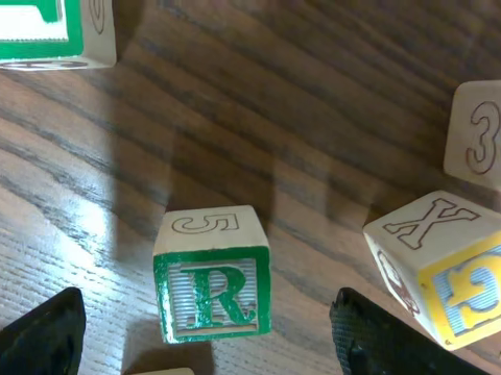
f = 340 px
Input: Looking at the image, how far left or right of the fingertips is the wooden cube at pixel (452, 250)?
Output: About 6.5cm right, I think.
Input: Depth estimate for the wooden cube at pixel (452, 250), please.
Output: 8.8cm or so.
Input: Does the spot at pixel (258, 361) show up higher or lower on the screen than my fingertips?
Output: The spot at pixel (258, 361) is lower in the photo.
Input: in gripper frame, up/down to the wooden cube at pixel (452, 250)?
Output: Roughly 1.9cm up.
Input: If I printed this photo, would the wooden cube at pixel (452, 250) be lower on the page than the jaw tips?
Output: No.
